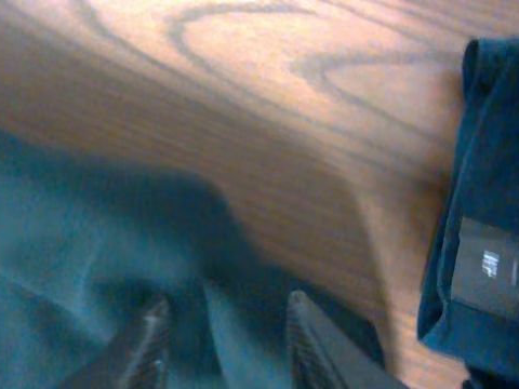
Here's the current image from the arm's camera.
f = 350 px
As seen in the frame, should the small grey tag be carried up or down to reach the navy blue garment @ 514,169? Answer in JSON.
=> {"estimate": "up"}
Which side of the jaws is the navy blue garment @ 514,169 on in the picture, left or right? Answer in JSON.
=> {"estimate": "right"}
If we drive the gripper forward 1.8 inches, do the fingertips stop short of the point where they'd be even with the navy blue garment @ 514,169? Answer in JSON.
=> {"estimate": true}
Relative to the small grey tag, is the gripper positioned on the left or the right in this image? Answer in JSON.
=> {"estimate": "left"}
